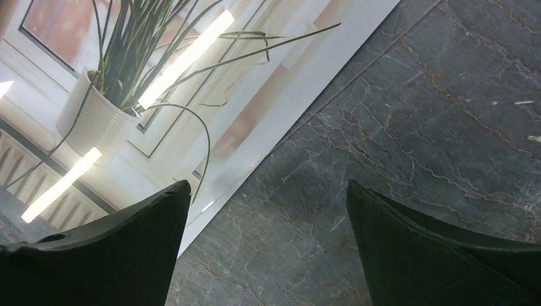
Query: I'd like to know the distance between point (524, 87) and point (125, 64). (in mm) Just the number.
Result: 220
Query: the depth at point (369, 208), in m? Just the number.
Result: 0.114
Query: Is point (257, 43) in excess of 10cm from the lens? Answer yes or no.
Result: Yes
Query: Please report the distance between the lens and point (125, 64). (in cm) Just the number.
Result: 16.5
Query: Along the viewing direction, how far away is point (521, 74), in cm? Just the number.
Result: 14.0
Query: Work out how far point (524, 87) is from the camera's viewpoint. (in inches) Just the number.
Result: 5.5
